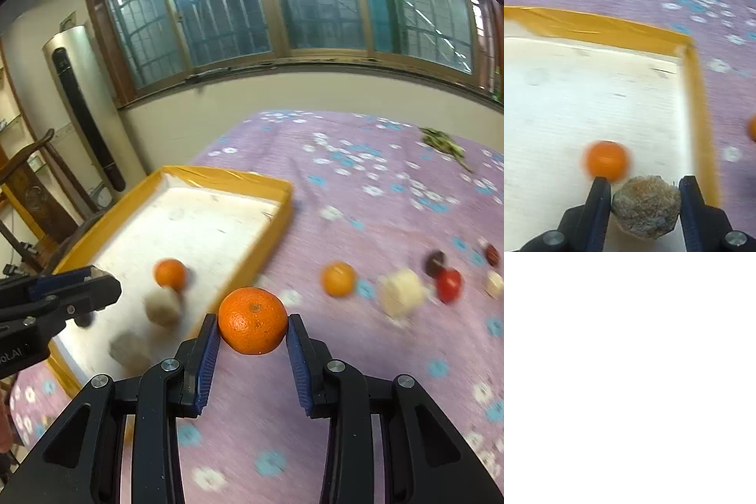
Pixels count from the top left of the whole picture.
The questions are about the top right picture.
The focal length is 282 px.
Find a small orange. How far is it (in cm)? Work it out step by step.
Position in the image: (607, 159)
Edge pixels: (584, 155), (630, 167)
Span in the image = sqrt((630 - 584)^2 + (167 - 155)^2) = 48 px
Real span: about 3.5 cm
Distance from the camera = focal length * real span / span in the image = 282 * 3.5 / 48 = 20.6 cm
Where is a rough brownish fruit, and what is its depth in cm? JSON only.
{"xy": [646, 213], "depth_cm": 11.0}
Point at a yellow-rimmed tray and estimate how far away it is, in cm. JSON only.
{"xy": [705, 117], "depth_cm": 23.0}
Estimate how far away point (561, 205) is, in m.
0.20
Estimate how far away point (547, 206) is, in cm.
19.2
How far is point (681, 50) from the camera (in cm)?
31.1
